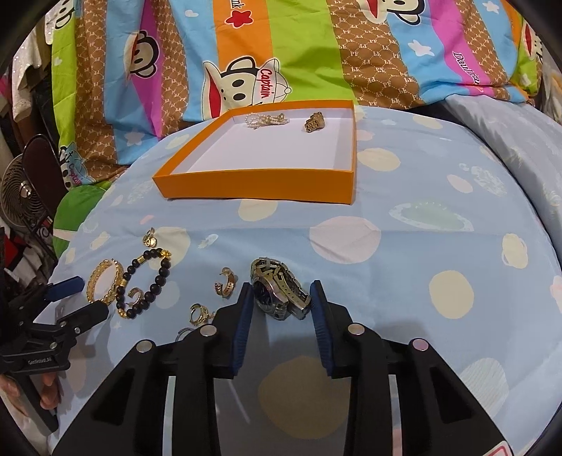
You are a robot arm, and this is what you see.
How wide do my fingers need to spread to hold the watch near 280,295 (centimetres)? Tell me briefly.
That'd be about 2.7 centimeters.
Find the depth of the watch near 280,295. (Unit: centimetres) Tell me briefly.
About 11.5 centimeters from the camera.
